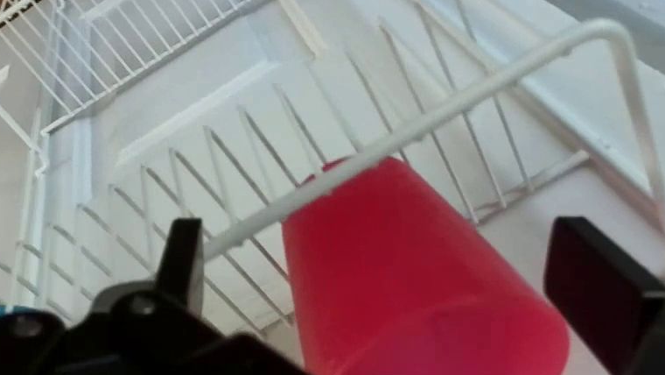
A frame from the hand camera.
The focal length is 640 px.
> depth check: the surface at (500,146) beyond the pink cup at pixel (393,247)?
Yes
